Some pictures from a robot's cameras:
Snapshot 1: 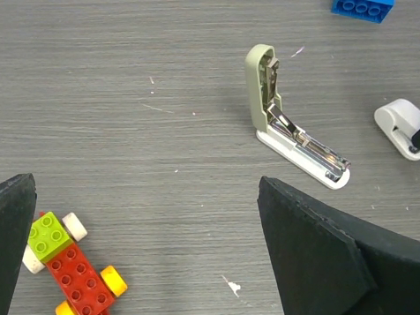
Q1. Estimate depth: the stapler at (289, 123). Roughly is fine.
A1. 403 mm

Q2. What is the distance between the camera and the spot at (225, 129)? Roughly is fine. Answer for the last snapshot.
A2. 432 mm

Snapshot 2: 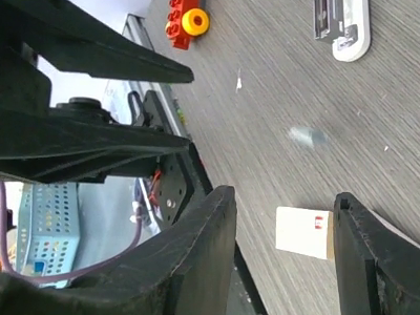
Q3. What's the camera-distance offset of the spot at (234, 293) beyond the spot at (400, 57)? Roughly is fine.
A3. 150 mm

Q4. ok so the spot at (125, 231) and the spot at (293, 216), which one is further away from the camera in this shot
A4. The spot at (125, 231)

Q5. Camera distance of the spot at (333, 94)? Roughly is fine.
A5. 311 mm

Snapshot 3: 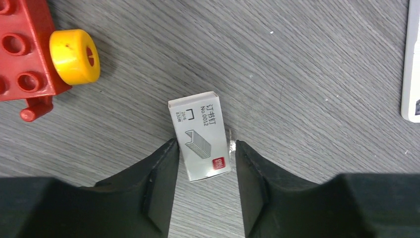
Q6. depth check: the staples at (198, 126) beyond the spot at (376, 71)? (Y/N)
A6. N

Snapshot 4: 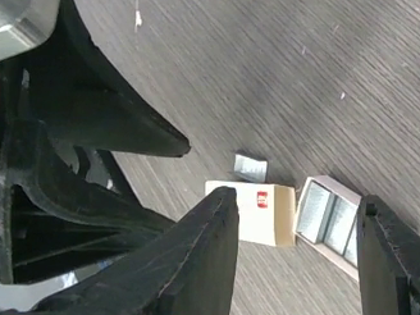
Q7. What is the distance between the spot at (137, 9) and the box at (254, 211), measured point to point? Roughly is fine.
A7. 192 mm

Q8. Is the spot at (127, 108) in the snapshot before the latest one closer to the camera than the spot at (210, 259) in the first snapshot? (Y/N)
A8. Y

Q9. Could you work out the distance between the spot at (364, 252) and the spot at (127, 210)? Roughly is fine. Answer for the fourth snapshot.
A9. 142 mm

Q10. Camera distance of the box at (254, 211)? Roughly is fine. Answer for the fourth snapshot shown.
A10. 286 mm

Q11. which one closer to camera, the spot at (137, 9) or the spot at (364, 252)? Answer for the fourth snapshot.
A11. The spot at (364, 252)

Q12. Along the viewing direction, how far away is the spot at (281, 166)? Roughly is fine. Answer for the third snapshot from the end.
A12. 362 mm

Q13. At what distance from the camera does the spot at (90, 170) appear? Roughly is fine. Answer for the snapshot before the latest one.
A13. 146 mm

